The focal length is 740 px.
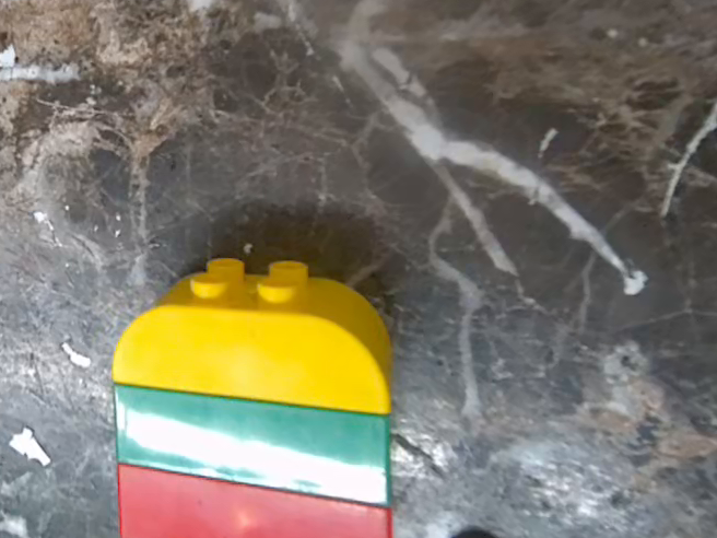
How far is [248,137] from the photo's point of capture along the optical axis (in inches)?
7.65

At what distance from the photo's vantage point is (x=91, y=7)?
0.188 metres

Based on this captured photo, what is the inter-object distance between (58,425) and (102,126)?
8.8cm

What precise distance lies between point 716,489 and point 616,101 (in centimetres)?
8.2

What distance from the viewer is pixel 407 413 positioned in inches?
8.18

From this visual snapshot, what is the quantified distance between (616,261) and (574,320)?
0.015 metres

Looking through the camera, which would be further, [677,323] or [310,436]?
[677,323]

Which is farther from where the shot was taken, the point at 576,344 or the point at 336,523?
the point at 576,344

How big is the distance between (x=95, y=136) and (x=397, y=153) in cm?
8.0

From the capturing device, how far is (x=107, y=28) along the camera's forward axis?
190mm

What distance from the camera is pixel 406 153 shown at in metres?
0.193

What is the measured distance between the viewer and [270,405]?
175 mm

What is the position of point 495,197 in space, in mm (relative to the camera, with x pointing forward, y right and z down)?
(194, 29, -17)

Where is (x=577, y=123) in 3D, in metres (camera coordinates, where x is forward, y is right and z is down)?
(0.190, 0.045, -0.032)

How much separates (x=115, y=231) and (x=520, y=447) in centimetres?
11.1

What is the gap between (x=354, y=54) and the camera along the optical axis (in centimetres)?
18.8

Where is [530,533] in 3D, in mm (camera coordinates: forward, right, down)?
(212, 36, 57)

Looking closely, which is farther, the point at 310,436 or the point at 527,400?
the point at 527,400

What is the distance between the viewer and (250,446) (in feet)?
0.583

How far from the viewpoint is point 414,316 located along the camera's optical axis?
0.663 ft
